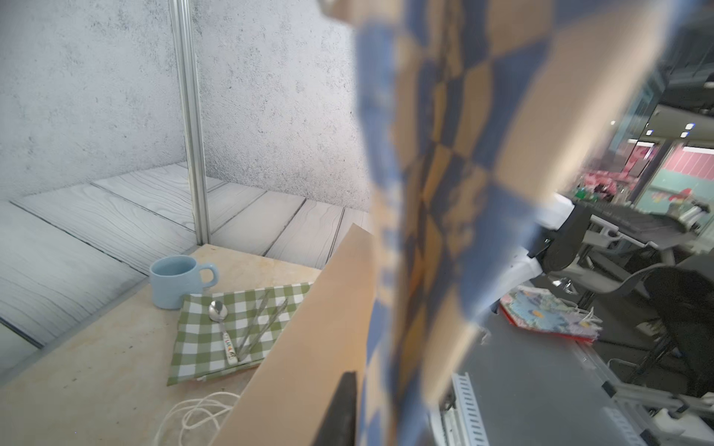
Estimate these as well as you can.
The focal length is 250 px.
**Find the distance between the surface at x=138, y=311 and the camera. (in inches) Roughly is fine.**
approximately 21in

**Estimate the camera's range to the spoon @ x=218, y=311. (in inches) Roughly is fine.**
approximately 22in

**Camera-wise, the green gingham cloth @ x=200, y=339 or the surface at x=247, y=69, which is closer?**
the green gingham cloth @ x=200, y=339

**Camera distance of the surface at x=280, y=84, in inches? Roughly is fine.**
approximately 26in

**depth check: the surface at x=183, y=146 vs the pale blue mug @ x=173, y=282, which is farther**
the surface at x=183, y=146

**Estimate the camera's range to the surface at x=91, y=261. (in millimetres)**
approximately 519mm

